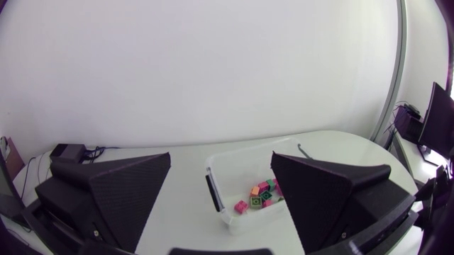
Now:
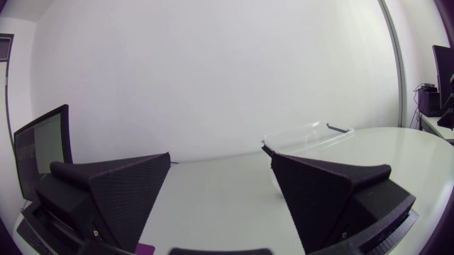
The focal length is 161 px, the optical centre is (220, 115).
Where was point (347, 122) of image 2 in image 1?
[319, 120]
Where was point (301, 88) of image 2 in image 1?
[276, 76]
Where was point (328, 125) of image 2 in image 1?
[299, 146]
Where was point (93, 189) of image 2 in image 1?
on the gripper
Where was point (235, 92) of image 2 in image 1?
[186, 70]
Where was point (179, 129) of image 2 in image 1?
[116, 111]
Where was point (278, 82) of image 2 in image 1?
[246, 64]
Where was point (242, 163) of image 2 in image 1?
[188, 159]
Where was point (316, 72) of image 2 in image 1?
[299, 59]
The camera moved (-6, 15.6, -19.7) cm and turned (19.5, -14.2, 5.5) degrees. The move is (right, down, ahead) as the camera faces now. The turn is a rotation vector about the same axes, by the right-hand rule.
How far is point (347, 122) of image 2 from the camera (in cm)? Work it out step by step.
In image 1: (319, 120)
Lens distortion: too large to triangulate
Depth: about 77.0 cm
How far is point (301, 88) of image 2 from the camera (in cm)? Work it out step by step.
In image 1: (276, 76)
Lens distortion: too large to triangulate
Depth: about 76.2 cm
